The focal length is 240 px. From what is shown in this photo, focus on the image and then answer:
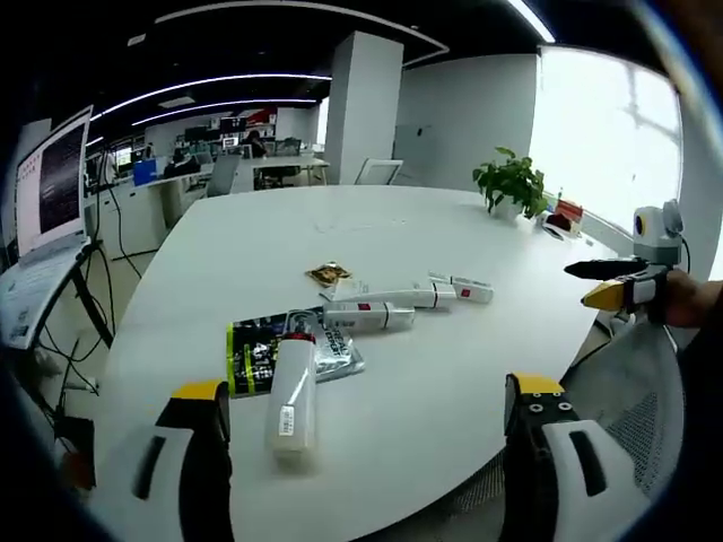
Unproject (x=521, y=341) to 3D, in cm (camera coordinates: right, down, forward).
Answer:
(24.2, 11.2, 30.6)

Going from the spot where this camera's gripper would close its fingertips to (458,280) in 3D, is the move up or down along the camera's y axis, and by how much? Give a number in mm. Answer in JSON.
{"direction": "up", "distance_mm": 32}

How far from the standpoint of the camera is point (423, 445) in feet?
0.585

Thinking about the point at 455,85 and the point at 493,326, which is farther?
the point at 455,85

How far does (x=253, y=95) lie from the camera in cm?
441.1

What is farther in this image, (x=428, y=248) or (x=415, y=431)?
(x=428, y=248)

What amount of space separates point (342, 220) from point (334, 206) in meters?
0.160

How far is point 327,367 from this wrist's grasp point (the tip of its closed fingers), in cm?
14.7

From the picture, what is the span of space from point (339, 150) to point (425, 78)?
6.356 feet

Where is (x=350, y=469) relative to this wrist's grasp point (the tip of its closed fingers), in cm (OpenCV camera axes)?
(-1.2, 12.4, 3.0)

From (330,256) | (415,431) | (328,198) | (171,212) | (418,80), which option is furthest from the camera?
(418,80)

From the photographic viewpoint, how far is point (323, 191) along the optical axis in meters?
1.036

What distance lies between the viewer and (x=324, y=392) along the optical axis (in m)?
0.226

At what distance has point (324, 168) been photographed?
3.077 m

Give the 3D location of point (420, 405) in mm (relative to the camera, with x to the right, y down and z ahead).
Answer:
(57, 144, 219)

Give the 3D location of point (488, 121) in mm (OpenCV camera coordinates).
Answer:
(1447, -1771, 2165)

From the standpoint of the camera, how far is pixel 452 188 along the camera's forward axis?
2.919 meters

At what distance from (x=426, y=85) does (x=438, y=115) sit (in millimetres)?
643

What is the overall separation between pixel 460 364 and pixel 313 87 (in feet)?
22.839

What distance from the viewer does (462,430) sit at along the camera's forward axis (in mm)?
190

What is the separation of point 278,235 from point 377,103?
280.6 cm

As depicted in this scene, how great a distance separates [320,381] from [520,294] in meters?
0.426

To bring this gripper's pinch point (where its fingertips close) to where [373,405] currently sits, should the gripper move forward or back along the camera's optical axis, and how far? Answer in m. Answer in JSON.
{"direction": "forward", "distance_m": 0.093}

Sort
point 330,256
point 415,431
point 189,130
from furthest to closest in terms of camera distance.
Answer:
point 189,130
point 330,256
point 415,431

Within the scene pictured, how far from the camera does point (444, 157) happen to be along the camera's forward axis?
2886mm

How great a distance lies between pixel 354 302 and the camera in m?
0.345

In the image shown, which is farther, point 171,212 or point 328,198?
point 171,212
